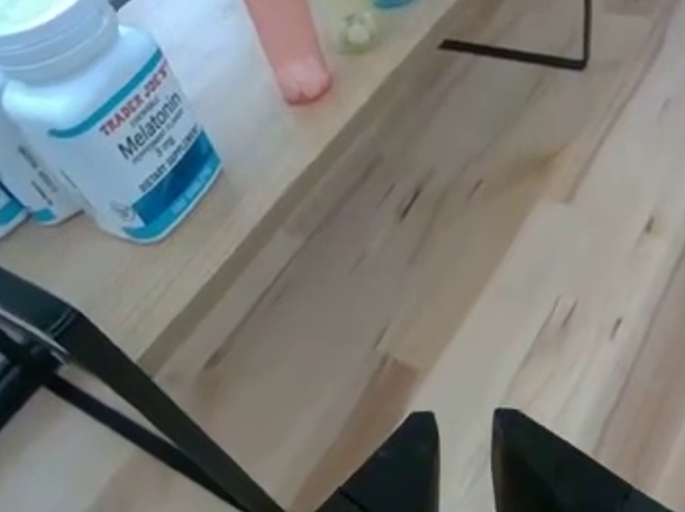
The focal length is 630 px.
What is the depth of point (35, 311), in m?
0.183
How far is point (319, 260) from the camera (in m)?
0.421
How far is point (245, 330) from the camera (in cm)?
40.0
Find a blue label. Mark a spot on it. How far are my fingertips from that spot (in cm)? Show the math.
Where the fingertips would meet: pixel (462, 440), depth ≈ 11.0 cm
Blue label: pixel (175, 194), depth ≈ 23.9 cm
Forward = object depth - fingertip depth = 23.9 - 11.0 = 12.9 cm
Right of the fingertips ≈ -9.7 cm
Down from the fingertips ≈ -7.1 cm
Distance = √(forward² + right² + down²) = √(12.9² + (-9.7)² + (-7.1)²) = 17.6 cm
